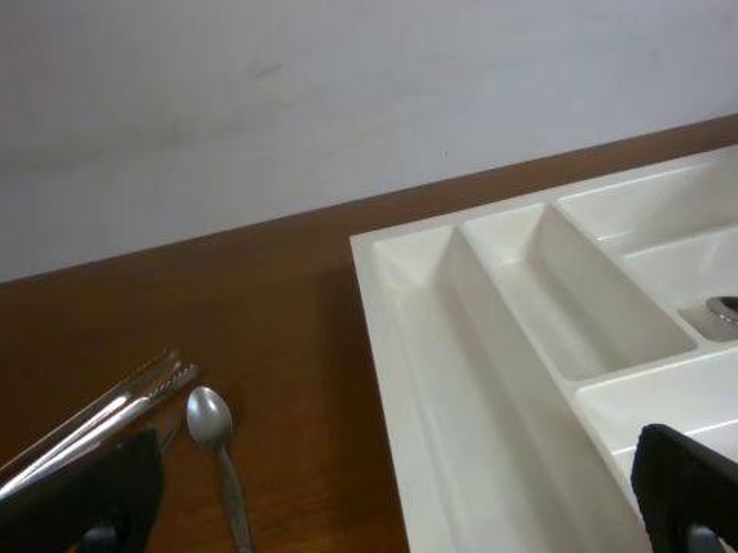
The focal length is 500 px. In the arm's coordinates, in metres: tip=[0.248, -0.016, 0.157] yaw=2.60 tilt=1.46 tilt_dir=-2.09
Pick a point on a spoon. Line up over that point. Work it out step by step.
Spoon: at (209, 417)
Spot straight below the gripper: below the image
Gap right in the image: about -0.150 m
Gap up in the image: about 0.161 m
Image right, in the arm's axes = (cos(yaw), sin(yaw)) = (cos(2.60), sin(2.60)) = (-0.857, 0.516)
Image up, in the arm's axes = (-sin(yaw), cos(yaw)) = (-0.516, -0.857)
Move = gap right * image right + gap up * image up = -0.150 * (-0.857, 0.516) + 0.161 * (-0.516, -0.857) = (0.045, -0.215) m
Target = tip + move = (0.248, -0.016) + (0.045, -0.215) = (0.293, -0.231) m
Distance to move = sqrt(0.045^2 + (-0.215)^2) = 0.220 m
Lined up before moving (within 0.02 m)? 0.220 >= 0.02, so no
